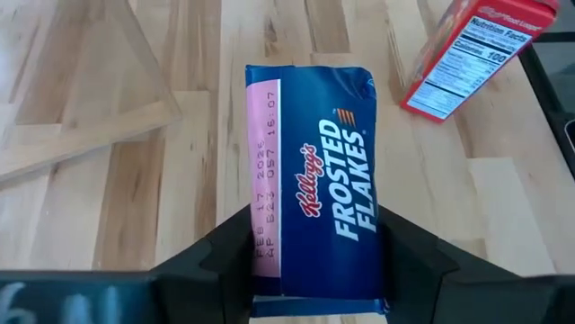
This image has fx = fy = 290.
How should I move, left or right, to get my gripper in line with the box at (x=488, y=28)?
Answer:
right
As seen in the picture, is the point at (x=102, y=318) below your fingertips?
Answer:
yes
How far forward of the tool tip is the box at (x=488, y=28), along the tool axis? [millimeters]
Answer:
99 millimeters
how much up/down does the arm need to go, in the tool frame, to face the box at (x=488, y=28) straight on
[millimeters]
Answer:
up 74 millimeters
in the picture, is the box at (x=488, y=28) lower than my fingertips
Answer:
no
